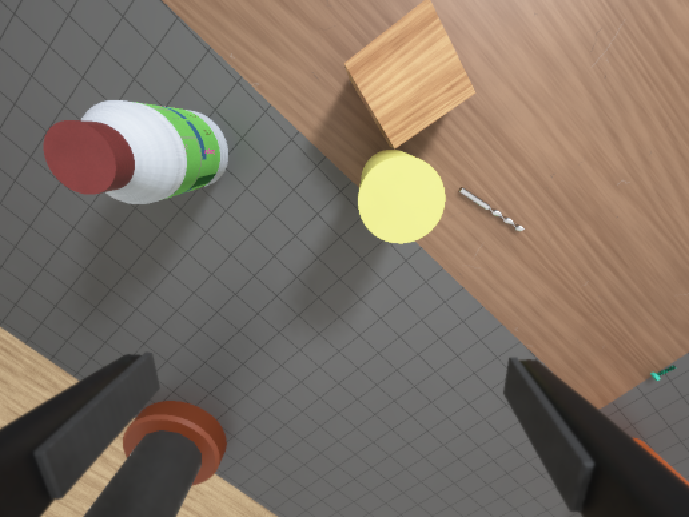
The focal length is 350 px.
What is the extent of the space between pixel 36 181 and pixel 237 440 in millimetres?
271

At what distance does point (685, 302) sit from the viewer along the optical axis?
0.263 m

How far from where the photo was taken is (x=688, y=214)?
0.794ft

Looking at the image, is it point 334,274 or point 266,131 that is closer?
point 266,131

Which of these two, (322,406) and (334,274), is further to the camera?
(322,406)

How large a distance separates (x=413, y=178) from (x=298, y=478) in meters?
0.332

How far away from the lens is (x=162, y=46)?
0.231 m

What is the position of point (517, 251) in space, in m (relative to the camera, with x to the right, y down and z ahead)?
(0.130, -0.004, 0.259)

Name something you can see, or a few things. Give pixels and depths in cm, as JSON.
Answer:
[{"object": "bolt", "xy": [661, 373], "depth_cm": 28.0}, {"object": "bottle", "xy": [136, 151], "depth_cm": 16.7}, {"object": "cylinder", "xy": [399, 197], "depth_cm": 16.6}, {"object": "block", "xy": [409, 75], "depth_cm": 18.2}]

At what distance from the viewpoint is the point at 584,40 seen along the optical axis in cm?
21.4

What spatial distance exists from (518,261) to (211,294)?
24.3cm

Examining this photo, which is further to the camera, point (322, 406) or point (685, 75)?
point (322, 406)

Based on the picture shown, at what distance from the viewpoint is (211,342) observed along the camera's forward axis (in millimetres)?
301

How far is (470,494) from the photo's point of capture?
34.4 cm

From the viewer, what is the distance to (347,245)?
266 millimetres

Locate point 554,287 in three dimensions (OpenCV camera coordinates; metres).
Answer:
(0.164, 0.024, 0.266)

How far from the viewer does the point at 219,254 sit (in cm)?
27.4

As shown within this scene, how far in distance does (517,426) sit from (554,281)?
0.147 metres
